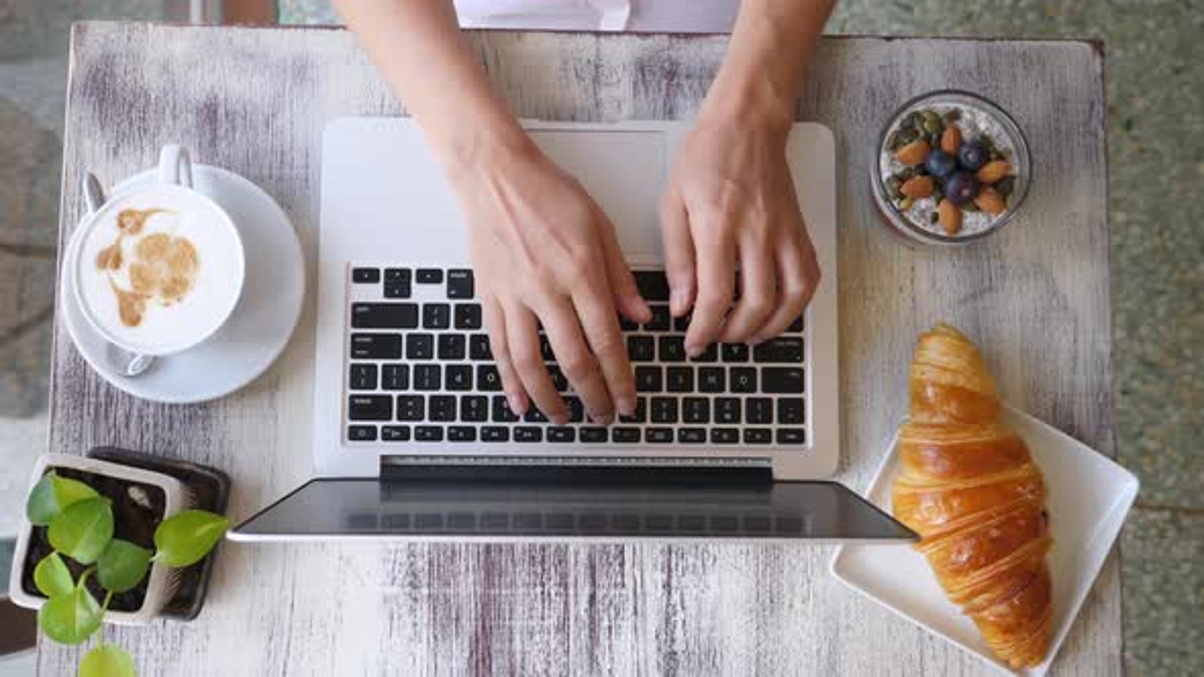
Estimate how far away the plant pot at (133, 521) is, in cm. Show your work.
Opposite edges: (16, 544), (181, 572)
True size ≈ 12.0 cm
Size in pixels = √((181 - 16)² + (572 - 544)²) = 167 px
Focal length ≈ 910 px
Depth = focal length × true size / size in pixels = 910 × 12.0 / 167 = 65.4 cm
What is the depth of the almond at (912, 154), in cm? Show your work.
Opposite edges: (896, 161), (930, 146)
True size ≈ 2.8 cm
Size in pixels = √((930 - 896)² + (161 - 146)²) = 37 px
Depth = focal length × true size / size in pixels = 910 × 2.8 / 37 = 68.9 cm
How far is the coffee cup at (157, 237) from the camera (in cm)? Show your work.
Opposite edges: (91, 327), (224, 209)
True size ≈ 12.6 cm
Size in pixels = √((224 - 91)² + (327 - 209)²) = 178 px
Depth = focal length × true size / size in pixels = 910 × 12.6 / 178 = 64.4 cm
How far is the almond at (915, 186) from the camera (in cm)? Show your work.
Opposite edges: (899, 189), (934, 185)
True size ≈ 2.7 cm
Size in pixels = √((934 - 899)² + (189 - 185)²) = 35 px
Depth = focal length × true size / size in pixels = 910 × 2.7 / 35 = 70.2 cm
